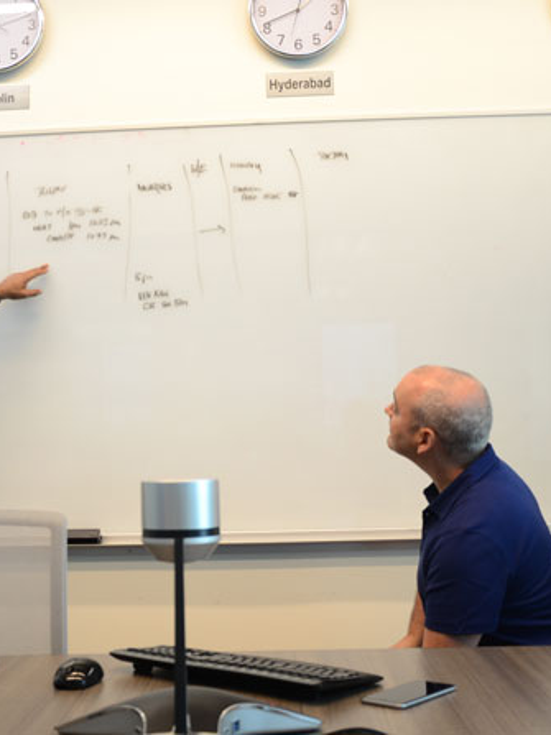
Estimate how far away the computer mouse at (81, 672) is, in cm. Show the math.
Edges: (53, 675), (104, 674)
Physical span ≈ 8.1 cm
Span in the image = √((104 − 53)² + (675 − 674)²) = 51 px
Focal length ≈ 940 px
Distance = focal length × physical span / span in the image = 940 × 8.1 / 51 = 149.3 cm
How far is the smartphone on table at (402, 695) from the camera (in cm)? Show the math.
Edges: (368, 705), (452, 684)
Physical span ≈ 12.5 cm
Span in the image = √((452 − 368)² + (705 − 684)²) = 87 px
Distance = focal length × physical span / span in the image = 940 × 12.5 / 87 = 135.1 cm
